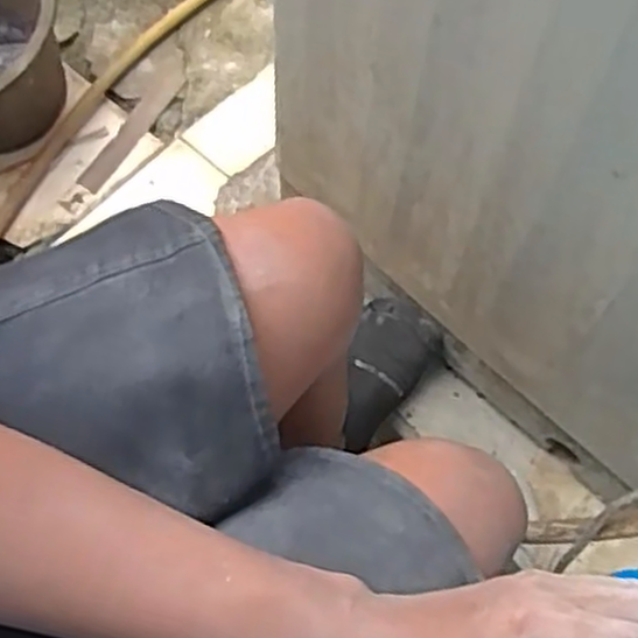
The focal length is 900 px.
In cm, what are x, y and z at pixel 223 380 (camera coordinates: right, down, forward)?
(-4.6, 3.0, 43.1)

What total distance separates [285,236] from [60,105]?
2.859 feet

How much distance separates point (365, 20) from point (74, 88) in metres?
0.732

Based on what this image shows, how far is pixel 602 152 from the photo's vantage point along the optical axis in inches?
20.86

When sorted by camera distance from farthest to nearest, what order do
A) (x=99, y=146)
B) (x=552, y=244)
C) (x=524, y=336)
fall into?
(x=99, y=146) > (x=524, y=336) > (x=552, y=244)

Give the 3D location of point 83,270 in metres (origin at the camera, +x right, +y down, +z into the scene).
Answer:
(-0.121, -0.025, 0.459)

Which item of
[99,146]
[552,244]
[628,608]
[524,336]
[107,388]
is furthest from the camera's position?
[99,146]

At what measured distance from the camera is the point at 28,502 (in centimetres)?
37.3

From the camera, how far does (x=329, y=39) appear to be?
66.6 cm

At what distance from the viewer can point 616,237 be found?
572mm

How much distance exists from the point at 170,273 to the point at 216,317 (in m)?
0.038

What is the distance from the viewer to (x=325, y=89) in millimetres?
721

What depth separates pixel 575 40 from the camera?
19.02 inches

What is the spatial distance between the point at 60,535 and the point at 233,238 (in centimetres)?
17.5

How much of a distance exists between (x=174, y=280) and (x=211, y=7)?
938 millimetres

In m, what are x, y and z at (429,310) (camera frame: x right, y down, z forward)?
(0.104, -0.008, 0.846)

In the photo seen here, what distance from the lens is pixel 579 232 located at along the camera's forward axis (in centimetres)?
59.5

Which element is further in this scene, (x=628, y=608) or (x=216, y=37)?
(x=216, y=37)

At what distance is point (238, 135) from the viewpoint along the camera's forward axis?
121.0 cm

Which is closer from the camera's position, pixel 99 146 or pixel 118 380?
pixel 118 380

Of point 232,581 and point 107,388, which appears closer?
point 232,581

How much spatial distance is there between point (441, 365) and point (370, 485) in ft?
1.600

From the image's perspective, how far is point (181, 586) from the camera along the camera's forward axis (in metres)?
0.376
